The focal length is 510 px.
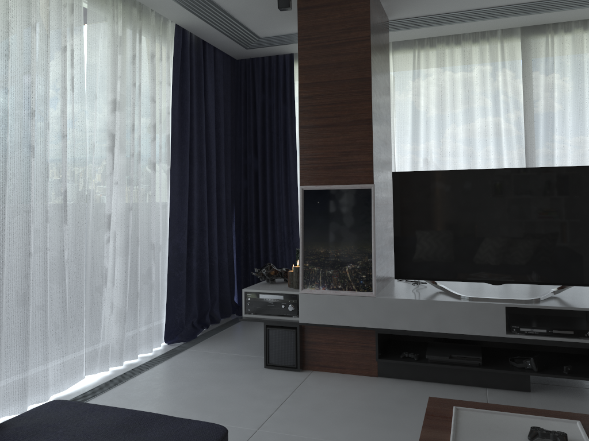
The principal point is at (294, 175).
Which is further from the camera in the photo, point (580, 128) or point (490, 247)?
point (580, 128)

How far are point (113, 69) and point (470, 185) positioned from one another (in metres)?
2.44

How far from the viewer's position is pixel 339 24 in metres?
3.36

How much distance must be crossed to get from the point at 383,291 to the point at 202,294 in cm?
180

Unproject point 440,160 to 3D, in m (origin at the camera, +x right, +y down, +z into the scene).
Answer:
(1.30, -0.13, 4.51)

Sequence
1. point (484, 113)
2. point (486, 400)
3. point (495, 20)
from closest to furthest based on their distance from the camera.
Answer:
1. point (486, 400)
2. point (495, 20)
3. point (484, 113)

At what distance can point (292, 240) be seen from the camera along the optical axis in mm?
4912

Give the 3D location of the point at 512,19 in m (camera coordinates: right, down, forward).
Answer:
(1.75, -1.26, 4.09)

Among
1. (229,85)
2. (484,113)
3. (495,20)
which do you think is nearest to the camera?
(495,20)

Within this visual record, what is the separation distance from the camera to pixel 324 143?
11.0 feet

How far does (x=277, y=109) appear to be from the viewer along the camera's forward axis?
5014 millimetres

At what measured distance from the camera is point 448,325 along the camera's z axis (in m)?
2.99

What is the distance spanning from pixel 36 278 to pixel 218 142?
7.49 feet

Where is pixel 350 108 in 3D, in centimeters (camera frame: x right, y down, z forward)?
(36, -44, 331)

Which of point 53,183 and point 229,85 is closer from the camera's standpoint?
point 53,183

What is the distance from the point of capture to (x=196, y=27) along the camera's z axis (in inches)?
166

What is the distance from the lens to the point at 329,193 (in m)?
3.32

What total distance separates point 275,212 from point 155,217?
142 centimetres

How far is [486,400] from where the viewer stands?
278 centimetres

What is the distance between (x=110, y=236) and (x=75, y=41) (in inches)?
49.8

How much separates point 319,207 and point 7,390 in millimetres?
2009

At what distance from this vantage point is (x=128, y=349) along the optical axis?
11.6 ft

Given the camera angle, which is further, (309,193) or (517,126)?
(517,126)
